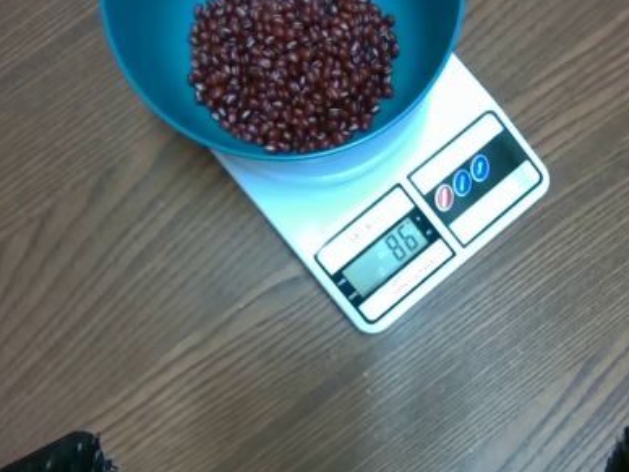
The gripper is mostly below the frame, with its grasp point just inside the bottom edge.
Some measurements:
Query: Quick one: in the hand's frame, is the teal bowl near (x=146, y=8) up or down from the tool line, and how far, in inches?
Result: 3.1 up
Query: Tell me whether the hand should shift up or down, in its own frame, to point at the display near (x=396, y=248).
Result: down
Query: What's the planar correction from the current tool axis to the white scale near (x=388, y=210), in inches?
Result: 0.6 right, then 1.2 down
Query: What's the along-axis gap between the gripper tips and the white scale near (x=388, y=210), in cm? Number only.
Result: 22.9
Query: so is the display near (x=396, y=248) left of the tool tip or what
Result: nope
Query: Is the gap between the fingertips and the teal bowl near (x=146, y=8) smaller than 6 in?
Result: nope
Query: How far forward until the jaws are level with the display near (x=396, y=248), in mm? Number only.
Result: 220
